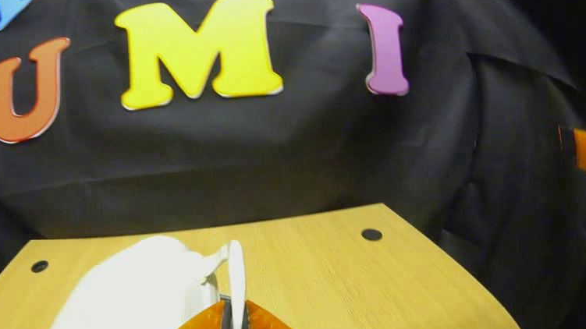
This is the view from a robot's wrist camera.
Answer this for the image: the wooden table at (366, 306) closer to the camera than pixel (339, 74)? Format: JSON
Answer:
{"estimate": true}
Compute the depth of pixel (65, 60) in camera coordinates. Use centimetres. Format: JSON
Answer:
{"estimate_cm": 33.1}
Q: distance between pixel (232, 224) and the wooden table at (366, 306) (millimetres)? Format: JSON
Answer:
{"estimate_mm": 376}
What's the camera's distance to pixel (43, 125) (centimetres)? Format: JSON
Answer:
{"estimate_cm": 34.1}
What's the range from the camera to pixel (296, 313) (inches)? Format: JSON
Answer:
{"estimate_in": 12.7}
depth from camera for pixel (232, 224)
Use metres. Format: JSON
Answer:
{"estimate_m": 0.569}
